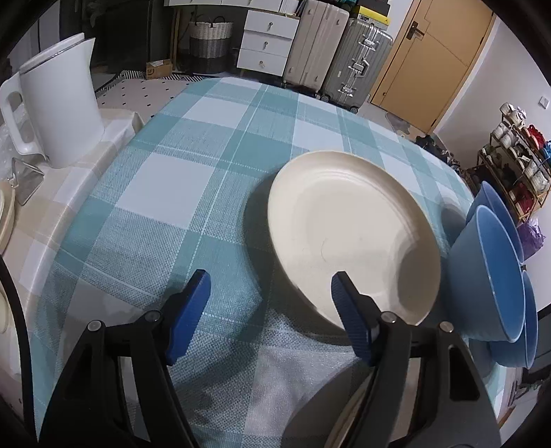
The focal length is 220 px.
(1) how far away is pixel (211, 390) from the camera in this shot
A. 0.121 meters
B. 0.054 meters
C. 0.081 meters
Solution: A. 0.121 meters
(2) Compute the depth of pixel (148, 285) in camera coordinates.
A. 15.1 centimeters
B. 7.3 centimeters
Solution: A. 15.1 centimeters
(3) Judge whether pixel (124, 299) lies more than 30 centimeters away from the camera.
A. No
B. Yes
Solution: A. No
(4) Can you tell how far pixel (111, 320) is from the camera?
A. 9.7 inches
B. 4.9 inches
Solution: B. 4.9 inches
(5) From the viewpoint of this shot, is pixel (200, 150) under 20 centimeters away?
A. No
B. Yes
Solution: A. No
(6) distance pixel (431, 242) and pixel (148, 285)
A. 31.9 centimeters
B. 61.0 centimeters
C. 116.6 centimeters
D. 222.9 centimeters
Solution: A. 31.9 centimeters
